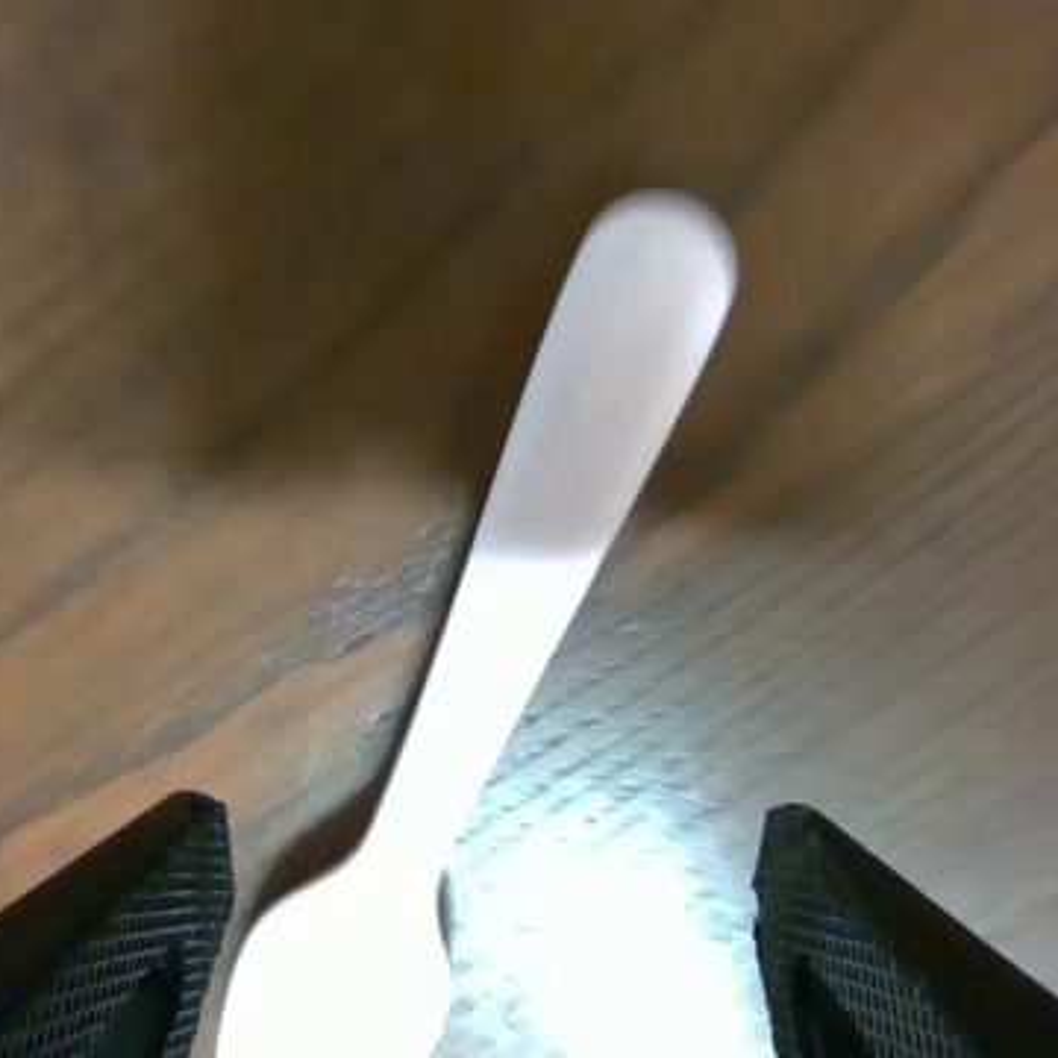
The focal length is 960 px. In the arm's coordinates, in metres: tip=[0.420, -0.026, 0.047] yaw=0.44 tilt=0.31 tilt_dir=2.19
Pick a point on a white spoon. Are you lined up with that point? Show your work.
White spoon: pixel (342, 968)
Spot straight below the gripper: (509, 700)
Gap right in the picture ≈ -0.027 m
Gap up in the picture ≈ -0.047 m
Picture right, in the arm's axes = (cos(yaw), sin(yaw)) = (cos(0.44), sin(0.44)) = (0.905, 0.426)
Picture up, in the arm's axes = (-sin(yaw), cos(yaw)) = (-0.426, 0.905)
Move = gap right × picture right + gap up × picture up = -0.027 × (0.905, 0.426) + (-0.047) × (-0.426, 0.905) = (-0.004, -0.054) m
Goal = tip + move = (0.420, -0.026) + (-0.004, -0.054) = (0.416, -0.080) m
Distance to move = √((-0.004)² + (-0.054)²) = 0.054 m
Lined up (within 0.02 m)? 0.054 ≥ 0.02, so no
